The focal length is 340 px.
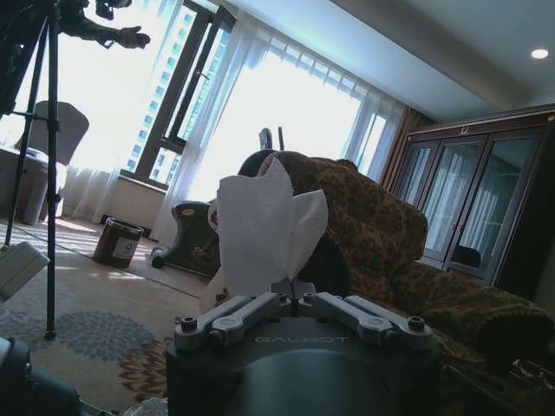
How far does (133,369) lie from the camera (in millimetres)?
1095

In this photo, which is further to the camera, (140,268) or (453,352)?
(140,268)

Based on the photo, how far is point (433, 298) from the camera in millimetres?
1419

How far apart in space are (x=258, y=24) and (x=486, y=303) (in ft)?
10.080

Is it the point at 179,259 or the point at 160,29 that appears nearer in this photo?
the point at 179,259

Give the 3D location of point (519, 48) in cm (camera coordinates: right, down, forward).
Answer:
(188.3, -123.0, 256.8)

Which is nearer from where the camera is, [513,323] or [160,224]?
[513,323]

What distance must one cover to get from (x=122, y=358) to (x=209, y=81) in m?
2.701

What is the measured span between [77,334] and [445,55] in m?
3.184

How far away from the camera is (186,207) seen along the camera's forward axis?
7.957 ft

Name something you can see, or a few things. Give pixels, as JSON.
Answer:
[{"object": "sheet", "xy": [264, 224]}]

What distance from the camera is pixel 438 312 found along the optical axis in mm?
1294

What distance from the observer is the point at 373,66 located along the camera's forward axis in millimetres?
3163

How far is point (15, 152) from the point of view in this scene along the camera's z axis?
2.186 meters

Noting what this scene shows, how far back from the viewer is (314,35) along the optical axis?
3.019 meters

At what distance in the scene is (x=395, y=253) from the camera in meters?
1.608

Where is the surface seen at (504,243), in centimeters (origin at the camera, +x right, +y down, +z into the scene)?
(161.3, 24.0, 234.7)

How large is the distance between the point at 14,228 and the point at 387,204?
2163 mm
